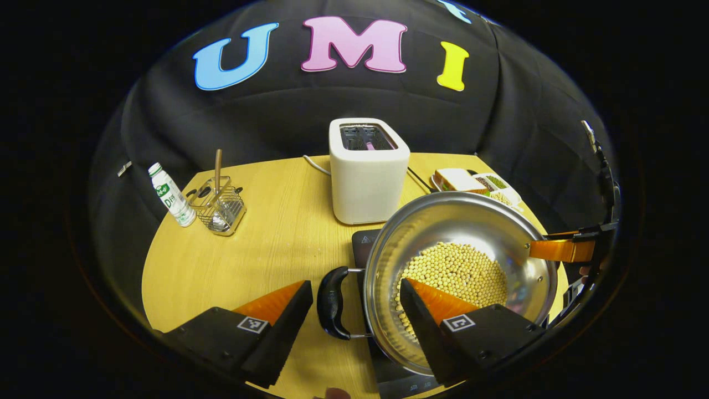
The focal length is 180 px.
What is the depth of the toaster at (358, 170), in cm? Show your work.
Real size ~ 11.3 cm
Edge pixels: (331, 172), (407, 169)
Size in pixels = sqrt((407 - 331)**2 + (172 - 169)**2) = 76 px
Distance = focal length * real size / size in pixels = 180 * 11.3 / 76 = 26.8 cm
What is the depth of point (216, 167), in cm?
29.3
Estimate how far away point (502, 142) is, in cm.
63.0
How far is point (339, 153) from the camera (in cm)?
23.9
